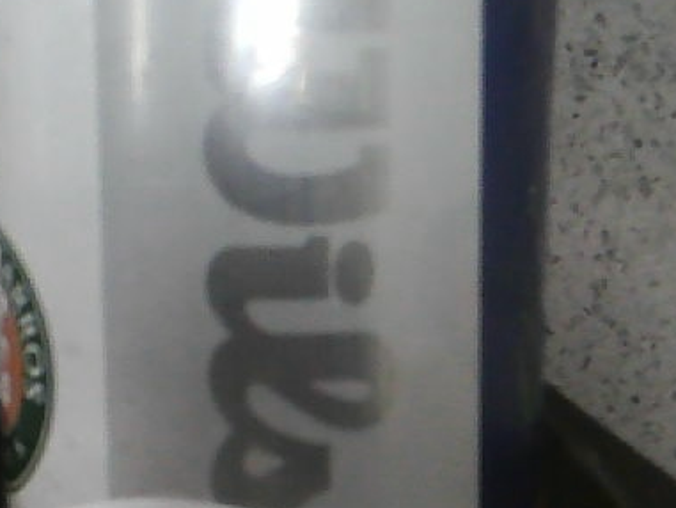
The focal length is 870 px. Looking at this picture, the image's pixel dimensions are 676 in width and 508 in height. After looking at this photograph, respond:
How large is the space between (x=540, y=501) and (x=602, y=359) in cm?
8.5

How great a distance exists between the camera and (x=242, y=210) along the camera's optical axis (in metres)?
0.08

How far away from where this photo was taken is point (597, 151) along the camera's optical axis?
167 millimetres

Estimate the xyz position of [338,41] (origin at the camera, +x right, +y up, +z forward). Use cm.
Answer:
(0.0, 1.8, 7.5)

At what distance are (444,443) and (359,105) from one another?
33mm

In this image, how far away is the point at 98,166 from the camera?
76 millimetres

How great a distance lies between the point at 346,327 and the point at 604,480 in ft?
0.10

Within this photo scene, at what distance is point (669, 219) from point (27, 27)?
13.3 centimetres

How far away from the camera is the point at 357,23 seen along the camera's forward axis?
2.98 inches

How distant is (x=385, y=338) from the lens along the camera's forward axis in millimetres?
81

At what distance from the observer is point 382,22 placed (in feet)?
0.25

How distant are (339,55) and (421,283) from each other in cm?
2.2

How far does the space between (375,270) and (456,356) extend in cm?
1.2

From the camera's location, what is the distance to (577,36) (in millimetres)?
163

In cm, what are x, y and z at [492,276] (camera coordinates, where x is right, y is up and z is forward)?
(1.5, -0.2, 8.5)

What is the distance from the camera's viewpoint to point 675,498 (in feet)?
0.29

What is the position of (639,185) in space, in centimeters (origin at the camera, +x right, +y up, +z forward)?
(5.6, 1.3, 17.0)

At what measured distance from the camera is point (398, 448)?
0.08 m
